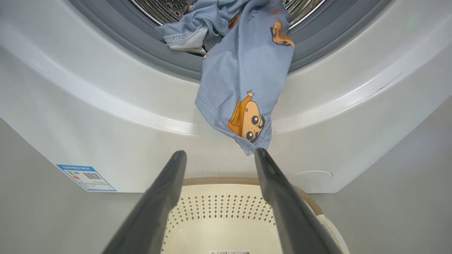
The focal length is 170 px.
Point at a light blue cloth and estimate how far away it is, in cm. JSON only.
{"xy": [247, 61], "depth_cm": 16.0}
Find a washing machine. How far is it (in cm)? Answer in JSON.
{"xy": [99, 86], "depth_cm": 19.3}
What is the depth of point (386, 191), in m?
0.433
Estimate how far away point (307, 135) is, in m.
0.242
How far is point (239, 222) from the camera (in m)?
0.360
